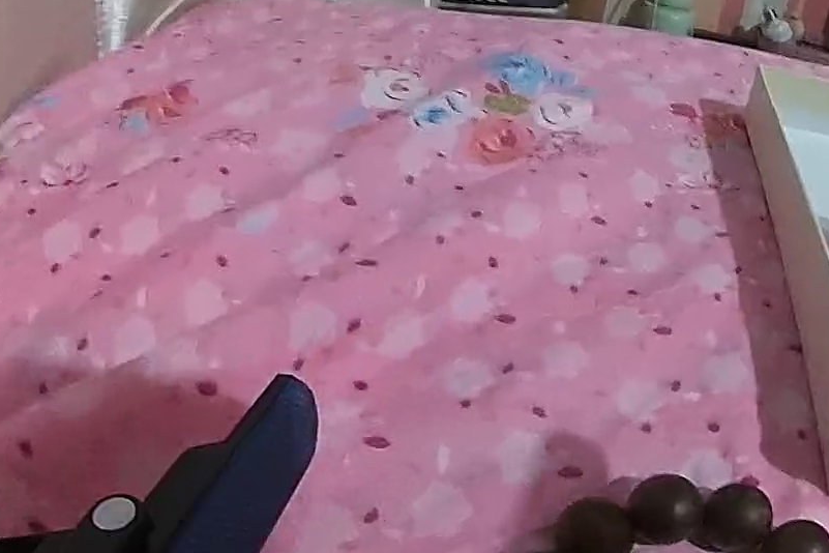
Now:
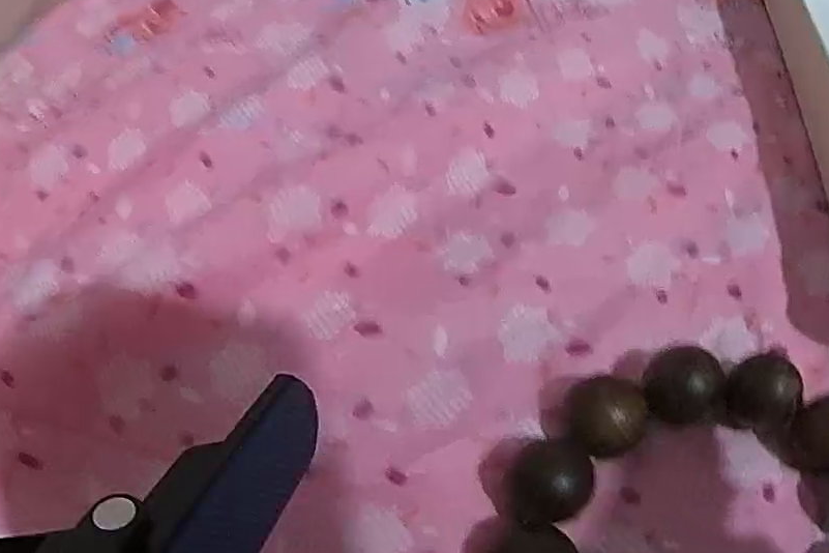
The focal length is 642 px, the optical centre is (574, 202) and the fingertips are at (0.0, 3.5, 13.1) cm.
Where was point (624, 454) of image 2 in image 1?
out of view
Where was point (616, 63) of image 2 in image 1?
[610, 201]
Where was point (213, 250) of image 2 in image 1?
[231, 351]
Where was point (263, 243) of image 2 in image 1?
[282, 351]
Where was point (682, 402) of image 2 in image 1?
[664, 524]
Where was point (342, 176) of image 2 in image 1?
[354, 294]
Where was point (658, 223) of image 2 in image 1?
[645, 359]
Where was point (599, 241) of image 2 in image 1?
[591, 375]
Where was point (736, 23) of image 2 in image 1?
[724, 165]
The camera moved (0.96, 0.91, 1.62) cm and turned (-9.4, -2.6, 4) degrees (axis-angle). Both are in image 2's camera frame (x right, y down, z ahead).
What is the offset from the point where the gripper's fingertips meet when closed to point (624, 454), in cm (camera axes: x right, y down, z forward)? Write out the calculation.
Same point in image 1: out of view, so can't triangulate
Depth by eye: about 13.4 cm
Right of the camera: about 1.1 cm
Down from the camera: about 5.6 cm
From the fingertips = (right, down, depth) - fingertips = (1.1, 5.6, 13.4) - (0.0, 3.5, 13.1) = (1.1, 2.1, 0.3) cm
Would closing now pinch that exact spot? no
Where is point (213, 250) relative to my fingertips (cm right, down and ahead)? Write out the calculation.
Same point in image 1: (231, 351)
Lens distortion: noticeable, but triangulation still works here
With the camera's turn undone = (231, 351) rotated by (9.4, 2.6, -4) degrees = (283, 262)
Disparity in x = 283 - 213 = 70 px
Pixels from centre = 283 - 574 = -291 px
Depth = (focal length * move right - pixels from centre * move ahead) / disparity = (642 * 0.96 - (-291) * 1.62) / 70 = (616.32 - (-471.42)) / 70 = 1087.74 / 70 = 15.5 cm
Right of the camera: about -9.8 cm
Down from the camera: about 1.3 cm
From the fingertips = (right, down, depth) - fingertips = (-9.8, 1.3, 15.5) - (0.0, 3.5, 13.1) = (-9.8, -2.2, 2.4) cm
Would closing now pinch that exact spot? no
